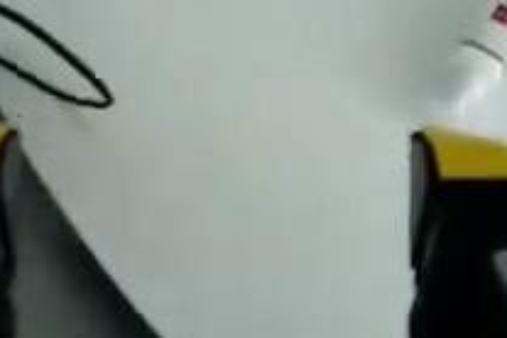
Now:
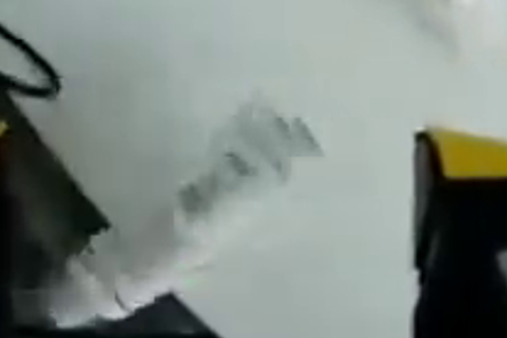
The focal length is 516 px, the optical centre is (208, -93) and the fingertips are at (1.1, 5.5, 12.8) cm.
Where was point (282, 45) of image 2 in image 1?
[288, 143]
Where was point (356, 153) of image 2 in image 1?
[348, 240]
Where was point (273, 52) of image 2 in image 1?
[278, 149]
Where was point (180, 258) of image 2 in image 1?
[176, 303]
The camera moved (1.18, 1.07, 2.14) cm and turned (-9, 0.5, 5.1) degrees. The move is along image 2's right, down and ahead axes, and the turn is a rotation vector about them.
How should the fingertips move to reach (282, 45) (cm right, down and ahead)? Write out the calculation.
Match in image 1: (288, 143)
Lens distortion: too large to triangulate
Estimated depth: about 21.8 cm
Right of the camera: about 3.2 cm
Down from the camera: about 6.0 cm
Offset = (right, down, depth) - fingertips = (3.2, 6.0, 21.8) - (1.1, 5.5, 12.8) = (2.1, 0.5, 9.0) cm
Between the fingers? no
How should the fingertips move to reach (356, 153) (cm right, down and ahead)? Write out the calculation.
Match in image 1: (348, 240)
Lens distortion: too large to triangulate
Estimated depth: about 17.6 cm
Right of the camera: about 5.7 cm
Down from the camera: about 9.4 cm
Offset = (right, down, depth) - fingertips = (5.7, 9.4, 17.6) - (1.1, 5.5, 12.8) = (4.6, 3.9, 4.8) cm
Between the fingers? no
